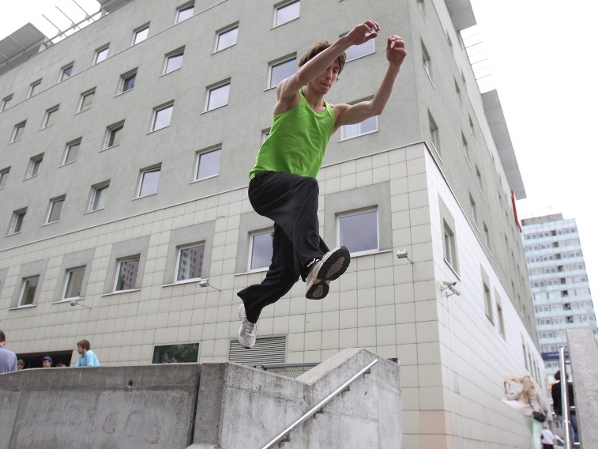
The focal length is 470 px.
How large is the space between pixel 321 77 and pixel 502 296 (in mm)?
20803

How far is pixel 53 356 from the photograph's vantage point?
55.9 ft

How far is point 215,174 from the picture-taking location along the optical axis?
54.3 feet

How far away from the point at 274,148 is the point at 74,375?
2.57 m

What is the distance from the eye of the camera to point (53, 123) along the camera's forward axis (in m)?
24.0

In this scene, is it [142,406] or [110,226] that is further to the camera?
[110,226]

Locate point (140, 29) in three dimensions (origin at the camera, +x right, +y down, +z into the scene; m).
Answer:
(-8.00, -9.82, 23.64)

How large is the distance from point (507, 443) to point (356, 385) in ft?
47.4

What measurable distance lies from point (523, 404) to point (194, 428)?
841 cm

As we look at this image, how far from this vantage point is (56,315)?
1727 centimetres

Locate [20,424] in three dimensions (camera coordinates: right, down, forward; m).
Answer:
(-2.44, 1.75, 4.12)

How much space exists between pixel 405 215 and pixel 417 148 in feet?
6.59

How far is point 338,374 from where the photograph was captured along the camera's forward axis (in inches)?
203

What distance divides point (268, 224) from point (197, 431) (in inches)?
429

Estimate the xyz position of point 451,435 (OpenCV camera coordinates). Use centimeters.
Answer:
(329, 455, 1005)

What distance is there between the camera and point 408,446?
386 inches

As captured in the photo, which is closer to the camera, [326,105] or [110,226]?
[326,105]

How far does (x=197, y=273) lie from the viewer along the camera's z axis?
49.6 ft

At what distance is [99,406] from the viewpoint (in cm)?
371

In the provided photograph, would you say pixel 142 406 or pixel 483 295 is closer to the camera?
pixel 142 406

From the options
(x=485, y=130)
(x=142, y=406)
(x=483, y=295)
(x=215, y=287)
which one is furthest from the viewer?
(x=485, y=130)

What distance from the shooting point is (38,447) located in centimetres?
390

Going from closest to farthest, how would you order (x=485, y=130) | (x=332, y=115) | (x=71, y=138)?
(x=332, y=115), (x=71, y=138), (x=485, y=130)
